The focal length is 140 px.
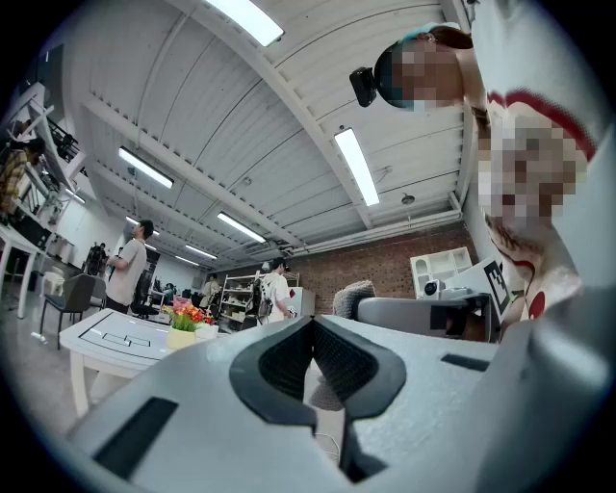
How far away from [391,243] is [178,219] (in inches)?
215.17

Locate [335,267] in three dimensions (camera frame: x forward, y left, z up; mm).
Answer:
(3449, -614, -543)

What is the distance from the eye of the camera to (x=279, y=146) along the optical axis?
176.7 cm

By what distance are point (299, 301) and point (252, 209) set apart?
2196 mm

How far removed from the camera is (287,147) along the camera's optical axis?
178.5 cm

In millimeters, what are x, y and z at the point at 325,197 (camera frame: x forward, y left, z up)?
(2627, -295, 875)

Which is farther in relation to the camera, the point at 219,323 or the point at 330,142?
the point at 219,323

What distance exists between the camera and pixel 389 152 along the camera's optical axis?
5.525ft

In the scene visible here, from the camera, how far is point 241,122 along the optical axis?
142.8cm

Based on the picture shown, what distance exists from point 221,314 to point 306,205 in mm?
4639

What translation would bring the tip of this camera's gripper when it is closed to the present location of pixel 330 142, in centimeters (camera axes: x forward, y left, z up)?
(156.0, -26.3, 140.5)

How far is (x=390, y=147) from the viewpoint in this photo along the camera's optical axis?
5.298 ft

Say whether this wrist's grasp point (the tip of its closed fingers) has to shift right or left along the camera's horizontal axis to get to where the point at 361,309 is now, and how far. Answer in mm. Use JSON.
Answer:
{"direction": "right", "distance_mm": 36}

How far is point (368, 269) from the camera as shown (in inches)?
117.34

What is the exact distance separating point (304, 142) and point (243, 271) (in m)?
5.220

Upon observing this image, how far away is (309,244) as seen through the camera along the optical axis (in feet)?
14.138

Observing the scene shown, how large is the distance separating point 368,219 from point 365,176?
1235 mm

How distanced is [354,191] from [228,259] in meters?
5.648

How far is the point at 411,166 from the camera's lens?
179.0 centimetres

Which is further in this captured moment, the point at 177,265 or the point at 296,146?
the point at 177,265

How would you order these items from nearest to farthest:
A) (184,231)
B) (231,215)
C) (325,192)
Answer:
(325,192) → (231,215) → (184,231)

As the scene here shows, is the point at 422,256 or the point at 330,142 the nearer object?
the point at 330,142

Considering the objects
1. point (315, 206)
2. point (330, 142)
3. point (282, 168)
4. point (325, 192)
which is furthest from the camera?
point (315, 206)

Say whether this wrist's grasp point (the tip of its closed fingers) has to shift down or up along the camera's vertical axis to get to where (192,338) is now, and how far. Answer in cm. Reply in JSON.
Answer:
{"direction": "down", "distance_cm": 33.3}

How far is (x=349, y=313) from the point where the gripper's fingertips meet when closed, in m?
0.030

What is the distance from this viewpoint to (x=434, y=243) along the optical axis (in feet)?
7.772

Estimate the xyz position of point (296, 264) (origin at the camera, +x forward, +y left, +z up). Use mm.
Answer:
(4176, 378, -569)
